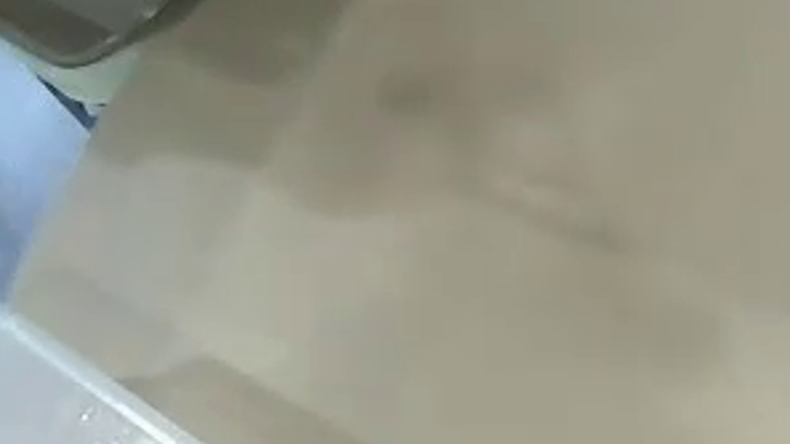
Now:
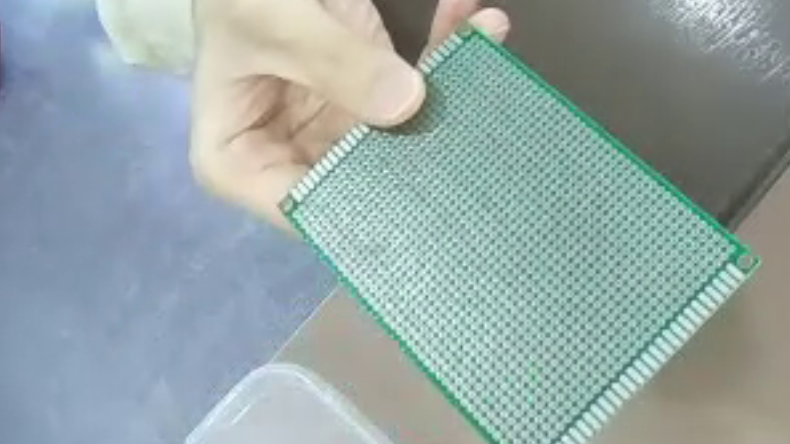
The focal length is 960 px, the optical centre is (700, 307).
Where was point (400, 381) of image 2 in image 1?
[130, 298]
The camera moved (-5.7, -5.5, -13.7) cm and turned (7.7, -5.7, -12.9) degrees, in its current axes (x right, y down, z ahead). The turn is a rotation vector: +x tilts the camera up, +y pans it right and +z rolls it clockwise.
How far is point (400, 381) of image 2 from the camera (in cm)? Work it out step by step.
In image 1: (130, 298)
Lens distortion: too large to triangulate
Estimated depth: about 61.4 cm
